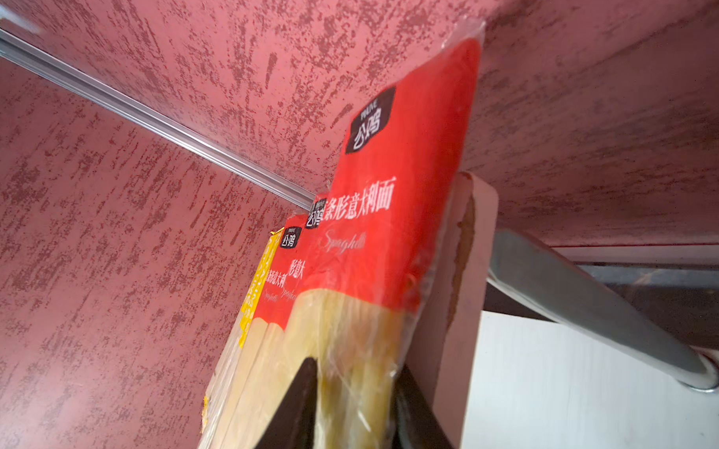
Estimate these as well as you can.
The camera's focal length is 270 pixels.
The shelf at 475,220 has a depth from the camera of 0.108 meters.
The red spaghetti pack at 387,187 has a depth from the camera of 0.096 meters.
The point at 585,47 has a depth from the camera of 0.163 meters.
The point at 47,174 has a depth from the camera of 0.461 meters.
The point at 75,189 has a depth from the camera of 0.477 meters.
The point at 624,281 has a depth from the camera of 0.338 meters.
